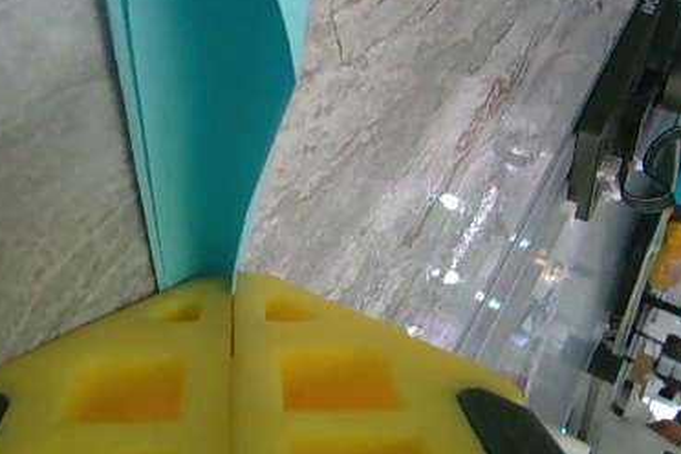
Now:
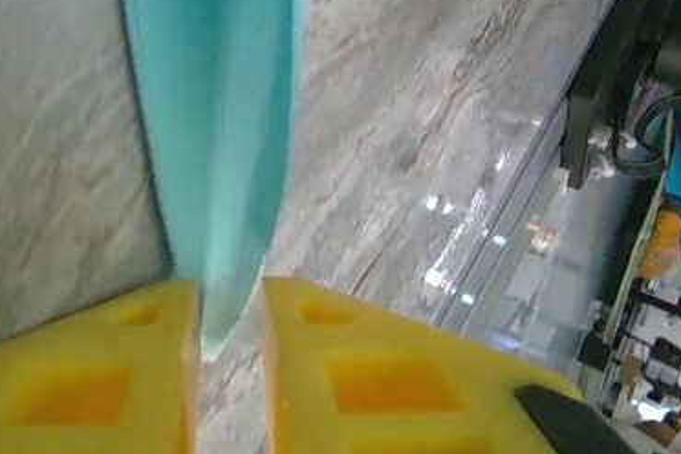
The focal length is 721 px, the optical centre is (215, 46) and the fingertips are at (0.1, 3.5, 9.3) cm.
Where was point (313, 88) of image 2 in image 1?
[314, 196]
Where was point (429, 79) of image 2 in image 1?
[432, 156]
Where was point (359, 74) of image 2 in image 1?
[361, 171]
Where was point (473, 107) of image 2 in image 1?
[478, 169]
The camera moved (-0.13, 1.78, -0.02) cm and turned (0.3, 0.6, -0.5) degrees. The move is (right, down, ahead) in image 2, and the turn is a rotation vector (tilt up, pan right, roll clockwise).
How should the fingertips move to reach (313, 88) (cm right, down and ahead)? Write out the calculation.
In image 1: (314, 196)
Lens distortion: small
Without the rotation = (314, 196) rotated by (-0.3, -0.6, 0.5) degrees = (305, 201)
Shift in y = 201 − 88 = 113 px
Pixels from centre = 201 − 46 = 155 px
Depth = (focal length × move down − pixels from centre × move ahead) / shift = (721 × 1.78 − 155 × (-0.02)) / 113 = (1283.38 − (-3.1)) / 113 = 1286.48 / 113 = 11.4 cm
Right of the camera = (x − centre x) × depth / focal length = (313 − 215) × 11.4 / 721 = 1.5 cm
Down from the camera = (y − centre y) × depth / focal length = (88 − 46) × 11.4 / 721 = 0.7 cm
From the fingertips = (right, down, depth) − fingertips = (1.5, 0.7, 11.4) − (0.1, 3.5, 9.3) = (1.4, -2.8, 2.1) cm
Would closing now pinch that exact spot? no
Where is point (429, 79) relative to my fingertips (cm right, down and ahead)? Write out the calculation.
In image 1: (432, 156)
Lens distortion: small
Without the rotation = (432, 156) rotated by (-0.3, -0.6, 0.5) degrees = (423, 161)
Shift in y = 161 − 79 = 82 px
Pixels from centre = 161 − 46 = 115 px
Depth = (focal length × move down − pixels from centre × move ahead) / shift = (721 × 1.78 − 115 × (-0.02)) / 82 = (1283.38 − (-2.3)) / 82 = 1285.68 / 82 = 15.7 cm
Right of the camera = (x − centre x) × depth / focal length = (429 − 215) × 15.7 / 721 = 4.7 cm
Down from the camera = (y − centre y) × depth / focal length = (79 − 46) × 15.7 / 721 = 0.7 cm
From the fingertips = (right, down, depth) − fingertips = (4.7, 0.7, 15.7) − (0.1, 3.5, 9.3) = (4.6, -2.8, 6.4) cm
Would closing now pinch that exact spot? no
